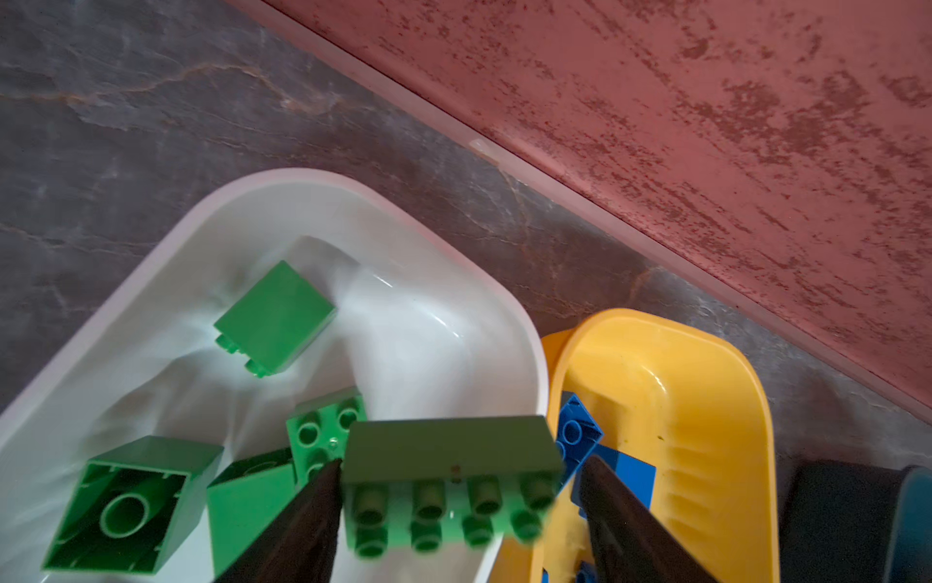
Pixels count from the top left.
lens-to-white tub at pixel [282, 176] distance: 5.1 inches
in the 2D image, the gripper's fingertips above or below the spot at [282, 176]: below
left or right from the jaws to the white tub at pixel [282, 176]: left
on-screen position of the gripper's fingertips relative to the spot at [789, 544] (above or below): above
